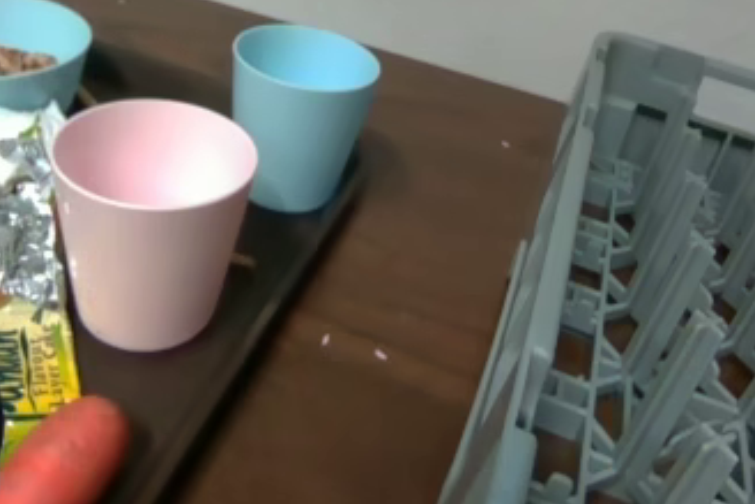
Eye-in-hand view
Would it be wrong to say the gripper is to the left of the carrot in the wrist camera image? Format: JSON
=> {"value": "yes"}
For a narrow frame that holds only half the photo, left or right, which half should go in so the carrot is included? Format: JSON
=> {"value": "left"}
